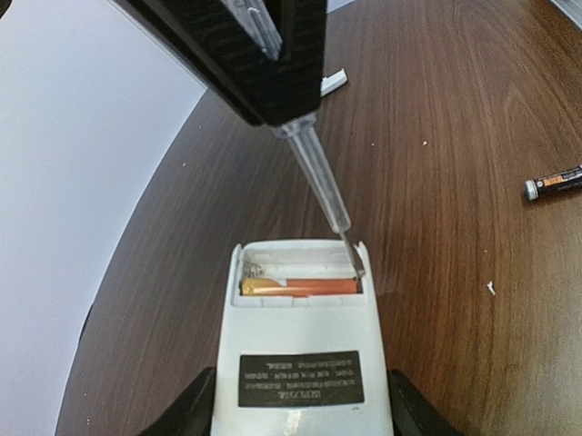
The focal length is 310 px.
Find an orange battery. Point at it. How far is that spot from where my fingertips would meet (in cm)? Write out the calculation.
Where the fingertips would meet: pixel (301, 384), depth ≈ 9.3 cm
Orange battery: pixel (253, 286), depth ≈ 11.0 cm
Ahead = object depth - fingertip depth = 11.0 - 9.3 = 1.7 cm
Right of the fingertips ≈ -1.8 cm
Down from the fingertips ≈ -3.1 cm
Distance = √(ahead² + right² + down²) = √(1.7² + (-1.8)² + (-3.1)²) = 4.0 cm
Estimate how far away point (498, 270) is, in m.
0.120
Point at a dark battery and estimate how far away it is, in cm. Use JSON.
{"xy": [538, 191], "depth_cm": 11.7}
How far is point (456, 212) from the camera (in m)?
0.149
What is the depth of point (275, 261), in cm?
12.2
